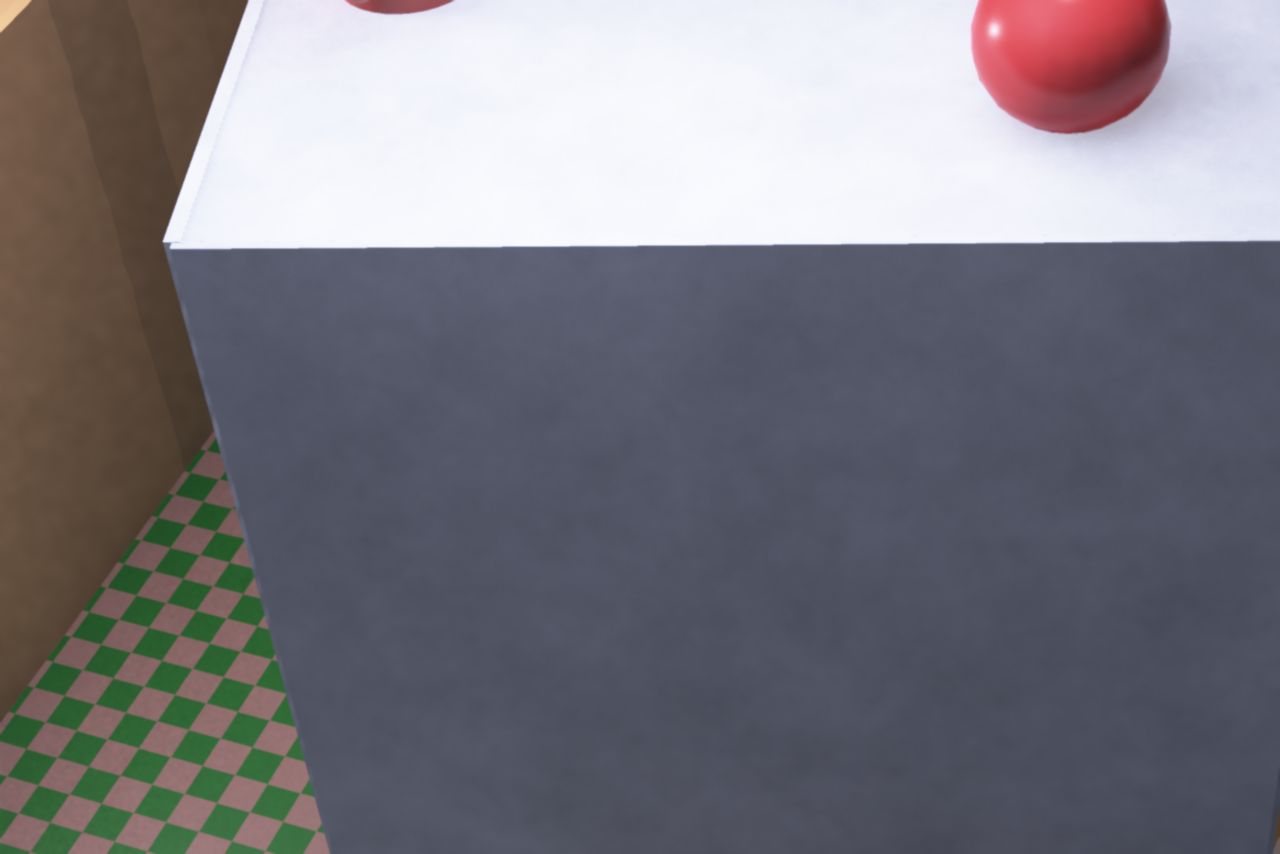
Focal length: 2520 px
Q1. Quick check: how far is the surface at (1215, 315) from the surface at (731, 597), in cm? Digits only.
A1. 24.3

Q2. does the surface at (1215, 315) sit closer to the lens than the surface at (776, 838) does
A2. yes

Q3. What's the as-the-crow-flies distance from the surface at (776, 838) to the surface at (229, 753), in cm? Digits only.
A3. 41.0

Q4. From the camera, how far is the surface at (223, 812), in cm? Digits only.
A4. 141.6

